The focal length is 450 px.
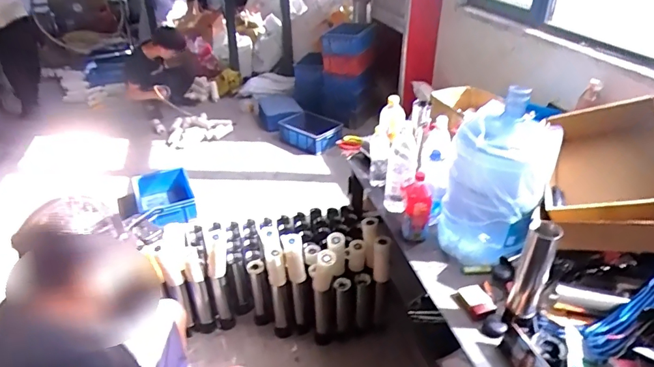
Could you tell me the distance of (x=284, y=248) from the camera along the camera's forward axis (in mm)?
1653

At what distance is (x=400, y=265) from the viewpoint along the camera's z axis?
6.743ft

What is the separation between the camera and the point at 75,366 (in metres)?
0.937

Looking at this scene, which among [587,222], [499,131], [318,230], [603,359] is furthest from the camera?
[318,230]

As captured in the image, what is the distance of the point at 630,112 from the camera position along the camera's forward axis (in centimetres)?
128.5

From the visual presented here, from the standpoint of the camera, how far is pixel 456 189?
130.7 cm

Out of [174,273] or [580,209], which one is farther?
[174,273]

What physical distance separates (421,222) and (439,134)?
11.63 inches

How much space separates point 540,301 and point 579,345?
125 millimetres

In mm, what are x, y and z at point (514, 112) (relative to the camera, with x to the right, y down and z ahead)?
(502, -190, 1201)

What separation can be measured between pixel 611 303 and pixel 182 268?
1.391m

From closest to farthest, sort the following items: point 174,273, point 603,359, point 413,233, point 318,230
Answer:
1. point 603,359
2. point 413,233
3. point 174,273
4. point 318,230

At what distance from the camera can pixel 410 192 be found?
139.4cm

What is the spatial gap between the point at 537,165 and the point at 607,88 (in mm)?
1096

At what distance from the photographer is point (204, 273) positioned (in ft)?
5.951

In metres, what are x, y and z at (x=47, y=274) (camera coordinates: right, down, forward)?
(-0.658, 0.215, 1.052)

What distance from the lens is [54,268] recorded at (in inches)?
40.95

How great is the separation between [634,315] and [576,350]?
0.481ft

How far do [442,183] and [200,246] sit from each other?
102.4 centimetres

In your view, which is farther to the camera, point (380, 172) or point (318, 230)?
point (318, 230)

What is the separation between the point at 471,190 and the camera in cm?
126.1

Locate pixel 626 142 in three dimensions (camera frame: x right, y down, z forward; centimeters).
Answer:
(88.6, -12.2, 132.2)

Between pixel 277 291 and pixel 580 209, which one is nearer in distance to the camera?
pixel 580 209
